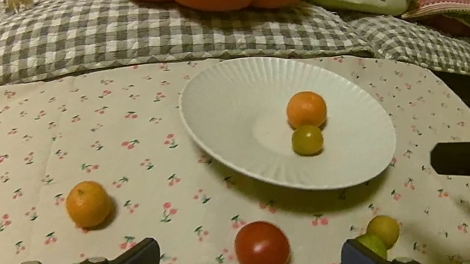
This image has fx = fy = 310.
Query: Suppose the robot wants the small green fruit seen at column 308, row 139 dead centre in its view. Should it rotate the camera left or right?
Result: right
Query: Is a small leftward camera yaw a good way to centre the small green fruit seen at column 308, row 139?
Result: no
